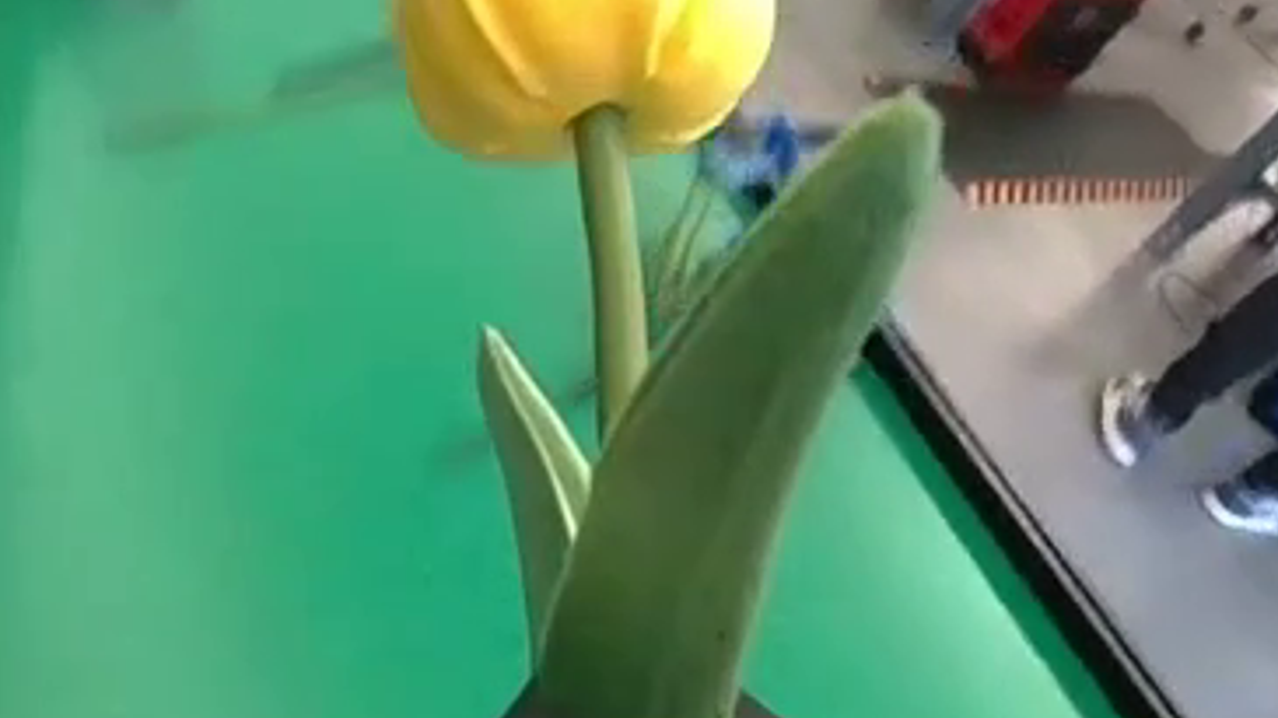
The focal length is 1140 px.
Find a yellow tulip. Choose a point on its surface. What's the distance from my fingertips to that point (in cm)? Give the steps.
Where the fingertips would meet: pixel (624, 694), depth ~ 10.9 cm
Yellow tulip: pixel (575, 5), depth ~ 11.8 cm
Forward = object depth - fingertip depth = 11.8 - 10.9 = 0.9 cm
Right of the fingertips ~ -0.4 cm
Down from the fingertips ~ -7.0 cm
Distance = sqrt(forward**2 + right**2 + down**2) = sqrt(0.9**2 + (-0.4)**2 + (-7.0)**2) = 7.1 cm
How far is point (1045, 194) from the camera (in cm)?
310.2
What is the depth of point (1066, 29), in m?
3.374
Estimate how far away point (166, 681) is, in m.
0.373
